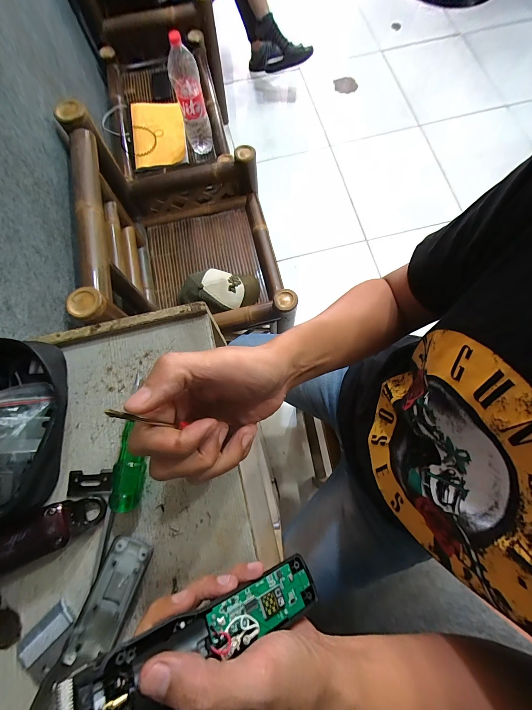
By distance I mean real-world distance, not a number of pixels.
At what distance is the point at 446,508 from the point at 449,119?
2.120m

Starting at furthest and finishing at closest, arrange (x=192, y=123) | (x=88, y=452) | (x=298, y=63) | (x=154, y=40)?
(x=298, y=63) → (x=154, y=40) → (x=192, y=123) → (x=88, y=452)

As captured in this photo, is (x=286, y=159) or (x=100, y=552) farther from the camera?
(x=286, y=159)

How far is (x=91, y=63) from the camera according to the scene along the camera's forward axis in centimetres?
94.8

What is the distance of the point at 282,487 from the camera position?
1060 millimetres

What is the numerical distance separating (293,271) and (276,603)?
1.238m

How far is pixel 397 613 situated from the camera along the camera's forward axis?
0.661m

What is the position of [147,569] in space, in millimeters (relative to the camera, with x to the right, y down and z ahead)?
(-103, 185, 244)

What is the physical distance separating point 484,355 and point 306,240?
1872 millimetres

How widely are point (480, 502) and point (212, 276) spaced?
758 millimetres

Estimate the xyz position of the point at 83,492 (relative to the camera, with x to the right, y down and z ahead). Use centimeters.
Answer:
(-16.6, 12.4, 25.6)

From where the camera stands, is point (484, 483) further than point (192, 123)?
No

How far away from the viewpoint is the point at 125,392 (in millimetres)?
279

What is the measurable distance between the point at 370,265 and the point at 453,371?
120.5 centimetres

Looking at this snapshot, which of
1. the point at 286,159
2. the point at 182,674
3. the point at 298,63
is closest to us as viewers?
the point at 182,674

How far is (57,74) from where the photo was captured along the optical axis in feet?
2.376

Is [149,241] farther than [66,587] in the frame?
Yes

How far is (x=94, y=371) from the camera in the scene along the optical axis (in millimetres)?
284

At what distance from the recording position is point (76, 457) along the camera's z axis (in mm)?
264

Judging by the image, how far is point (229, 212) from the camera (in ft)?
3.197

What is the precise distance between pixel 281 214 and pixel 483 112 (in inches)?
48.93

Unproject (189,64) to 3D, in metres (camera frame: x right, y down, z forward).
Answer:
(-0.194, -0.731, 0.709)

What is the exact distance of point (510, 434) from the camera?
20.2 cm
